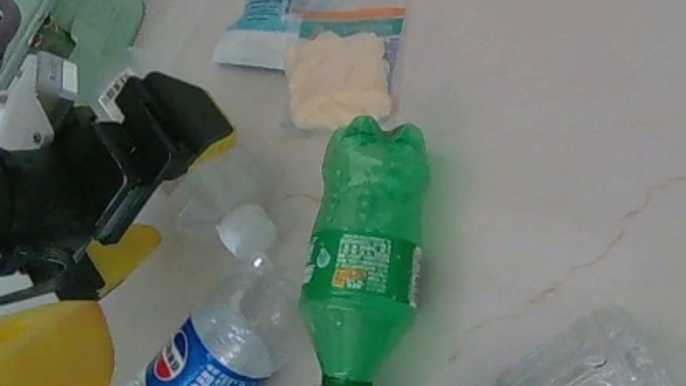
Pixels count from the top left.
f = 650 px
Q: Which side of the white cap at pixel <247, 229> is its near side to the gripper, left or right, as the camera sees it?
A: right
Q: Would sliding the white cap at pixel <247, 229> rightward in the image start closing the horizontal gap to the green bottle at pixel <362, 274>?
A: yes
